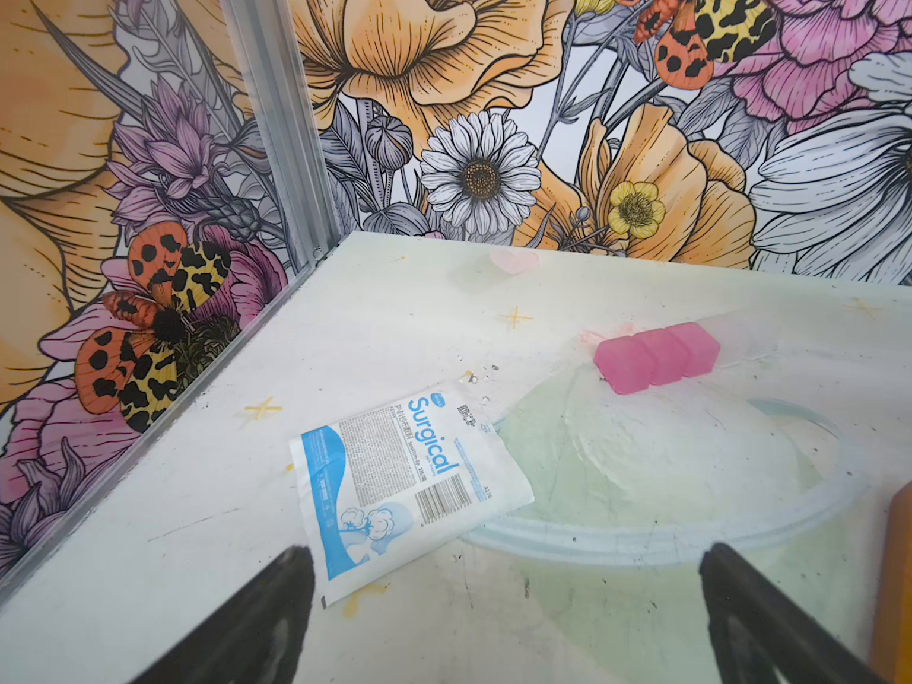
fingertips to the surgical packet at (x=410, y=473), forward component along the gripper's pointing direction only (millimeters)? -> 110 mm
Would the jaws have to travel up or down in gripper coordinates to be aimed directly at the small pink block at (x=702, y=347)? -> Down
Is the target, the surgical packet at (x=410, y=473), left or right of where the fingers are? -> Left
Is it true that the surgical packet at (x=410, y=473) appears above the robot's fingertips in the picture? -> Yes
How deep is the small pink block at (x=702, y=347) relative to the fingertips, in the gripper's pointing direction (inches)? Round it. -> 8 in
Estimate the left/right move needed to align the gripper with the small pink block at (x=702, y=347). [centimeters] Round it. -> Right 14 cm
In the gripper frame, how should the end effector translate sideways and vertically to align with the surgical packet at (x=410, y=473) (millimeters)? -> Left 57 mm; down 76 mm
